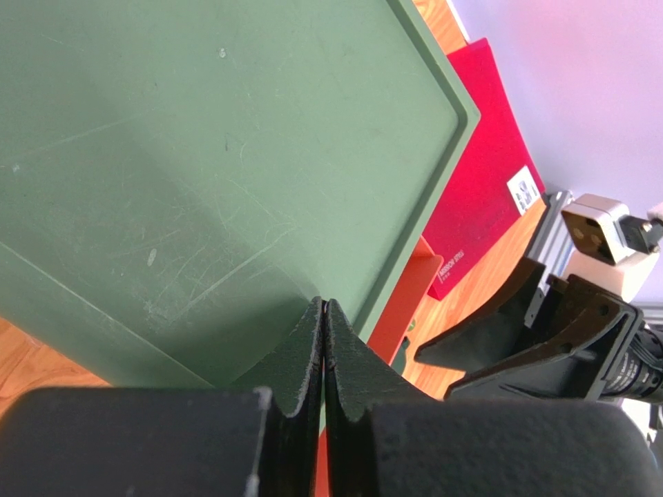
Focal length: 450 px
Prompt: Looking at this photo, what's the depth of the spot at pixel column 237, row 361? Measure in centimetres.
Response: Approximately 13.0 cm.

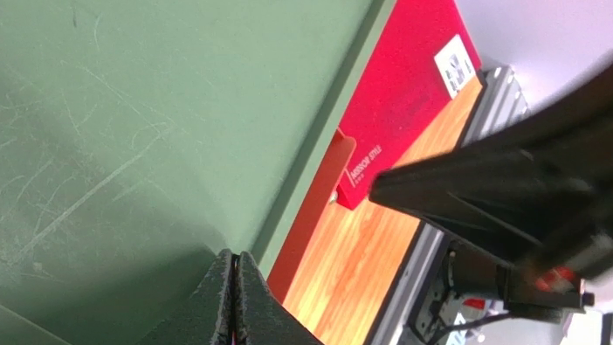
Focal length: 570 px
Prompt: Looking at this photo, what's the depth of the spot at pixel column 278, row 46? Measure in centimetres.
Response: Approximately 16.5 cm.

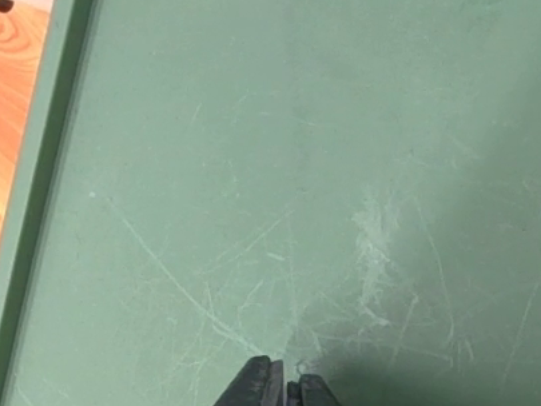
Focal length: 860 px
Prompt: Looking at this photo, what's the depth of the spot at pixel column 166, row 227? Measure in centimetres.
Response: Approximately 16.9 cm.

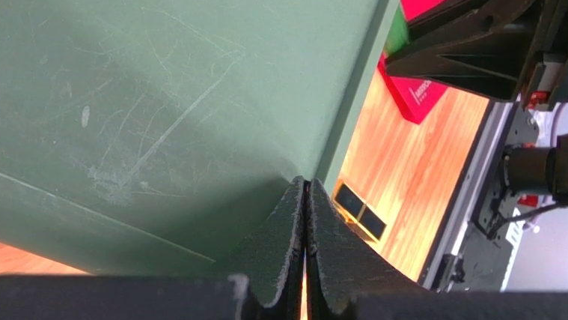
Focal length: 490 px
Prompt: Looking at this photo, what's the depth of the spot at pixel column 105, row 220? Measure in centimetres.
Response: Approximately 11.3 cm.

